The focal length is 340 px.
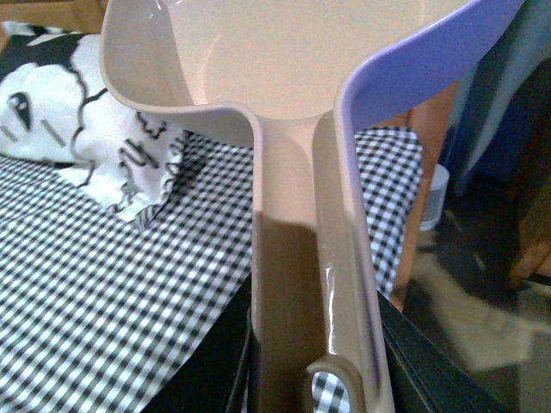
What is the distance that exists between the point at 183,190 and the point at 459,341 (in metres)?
0.77

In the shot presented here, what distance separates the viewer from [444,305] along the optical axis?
93.5cm

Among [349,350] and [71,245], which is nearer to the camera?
[349,350]

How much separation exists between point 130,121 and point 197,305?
11.34 inches

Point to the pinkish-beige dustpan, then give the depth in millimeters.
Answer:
[259, 61], 202 millimeters

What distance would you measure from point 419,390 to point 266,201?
56 mm

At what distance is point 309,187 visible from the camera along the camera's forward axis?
11.0 centimetres

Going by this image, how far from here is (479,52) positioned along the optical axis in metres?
0.11

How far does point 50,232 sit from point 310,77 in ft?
1.72

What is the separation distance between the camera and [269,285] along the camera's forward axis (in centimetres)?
8.2

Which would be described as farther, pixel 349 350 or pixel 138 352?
pixel 138 352

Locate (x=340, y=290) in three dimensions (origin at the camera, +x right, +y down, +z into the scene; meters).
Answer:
(0.016, 0.019, 0.081)

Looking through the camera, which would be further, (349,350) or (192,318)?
(192,318)

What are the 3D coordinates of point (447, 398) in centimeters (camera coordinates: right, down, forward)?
(3.1, 3.4, 6.1)

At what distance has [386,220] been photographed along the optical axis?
1.472ft

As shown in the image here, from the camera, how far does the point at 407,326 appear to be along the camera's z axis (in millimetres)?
80

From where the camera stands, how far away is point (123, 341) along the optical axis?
38.6 cm

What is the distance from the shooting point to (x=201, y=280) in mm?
431
